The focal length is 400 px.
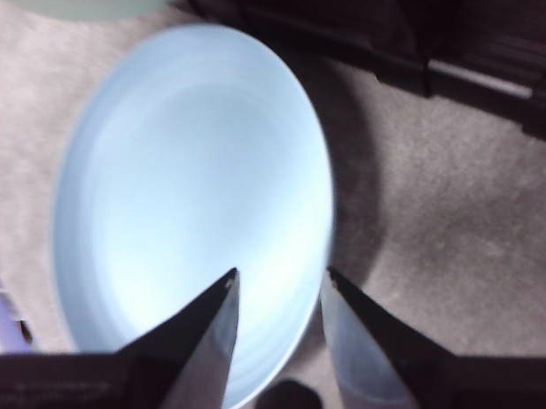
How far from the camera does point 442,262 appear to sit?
0.15 meters

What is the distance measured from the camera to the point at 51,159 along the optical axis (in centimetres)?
32.6

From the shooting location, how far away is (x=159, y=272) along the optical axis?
9.34 inches

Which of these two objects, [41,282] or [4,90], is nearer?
[41,282]

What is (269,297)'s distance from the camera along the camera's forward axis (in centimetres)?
19.3

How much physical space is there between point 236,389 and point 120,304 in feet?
0.35

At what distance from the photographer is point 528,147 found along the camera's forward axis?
143 millimetres

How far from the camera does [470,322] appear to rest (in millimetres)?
148

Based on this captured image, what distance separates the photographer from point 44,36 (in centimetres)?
35.4

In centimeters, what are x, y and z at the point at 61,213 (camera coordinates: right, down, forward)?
(-13.5, 0.6, 26.1)

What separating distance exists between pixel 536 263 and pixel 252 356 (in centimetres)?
12.5

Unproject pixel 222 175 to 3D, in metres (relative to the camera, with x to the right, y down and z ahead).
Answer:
(-0.028, -0.016, 0.222)

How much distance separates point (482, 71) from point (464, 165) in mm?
37

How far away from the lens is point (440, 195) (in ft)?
0.52

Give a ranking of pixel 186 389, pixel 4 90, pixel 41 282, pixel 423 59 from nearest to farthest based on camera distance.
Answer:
pixel 186 389 < pixel 423 59 < pixel 41 282 < pixel 4 90

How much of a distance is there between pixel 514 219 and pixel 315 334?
0.312 feet

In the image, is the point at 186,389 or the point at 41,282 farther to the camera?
the point at 41,282

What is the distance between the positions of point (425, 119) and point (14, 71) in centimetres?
38.5

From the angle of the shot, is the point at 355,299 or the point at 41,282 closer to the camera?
the point at 355,299

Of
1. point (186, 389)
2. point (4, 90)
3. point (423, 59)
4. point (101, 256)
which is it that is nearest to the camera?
point (186, 389)

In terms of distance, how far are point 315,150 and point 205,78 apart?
0.325 ft

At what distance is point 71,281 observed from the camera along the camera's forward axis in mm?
251

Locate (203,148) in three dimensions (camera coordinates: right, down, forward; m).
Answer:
(-0.040, -0.033, 0.232)
